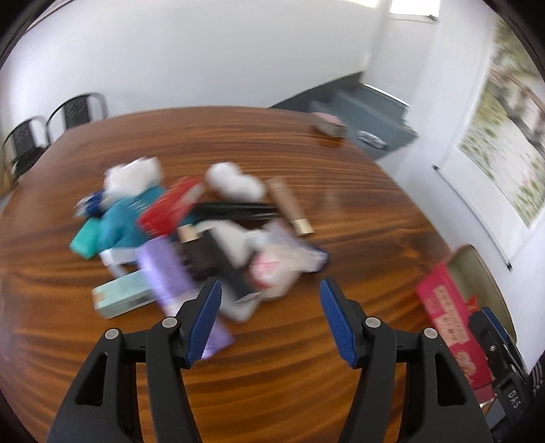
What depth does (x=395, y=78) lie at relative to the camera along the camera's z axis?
120.4cm

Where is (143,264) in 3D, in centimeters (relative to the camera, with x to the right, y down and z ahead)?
(-11.0, 3.2, 15.9)

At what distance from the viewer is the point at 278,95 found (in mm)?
1615

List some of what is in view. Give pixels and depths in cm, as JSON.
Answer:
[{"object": "red box", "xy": [170, 208], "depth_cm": 19.3}, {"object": "purple tube", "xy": [167, 273], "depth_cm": 15.5}, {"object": "tan tube", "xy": [290, 208], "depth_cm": 28.3}, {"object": "small pink-topped box", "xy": [329, 124], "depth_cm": 55.1}, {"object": "wooden table", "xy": [273, 341], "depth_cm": 17.3}]

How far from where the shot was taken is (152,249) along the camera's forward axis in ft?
0.530

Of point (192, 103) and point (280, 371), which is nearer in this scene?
point (280, 371)

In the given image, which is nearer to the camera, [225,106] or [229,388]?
[229,388]

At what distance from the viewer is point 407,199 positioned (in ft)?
1.359

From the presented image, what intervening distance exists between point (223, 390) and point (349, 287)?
17.5 cm

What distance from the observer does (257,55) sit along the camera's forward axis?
1285 mm

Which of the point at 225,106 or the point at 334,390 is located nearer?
the point at 334,390

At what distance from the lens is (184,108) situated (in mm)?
557

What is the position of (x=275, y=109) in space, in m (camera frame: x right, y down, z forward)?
(0.024, -0.420, 0.662)

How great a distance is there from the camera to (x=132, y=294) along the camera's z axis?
0.151 meters

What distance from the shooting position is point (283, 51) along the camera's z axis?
4.226ft

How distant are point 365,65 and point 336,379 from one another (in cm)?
234.6

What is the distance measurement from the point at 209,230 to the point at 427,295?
0.954 feet

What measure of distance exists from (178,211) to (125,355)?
0.544ft
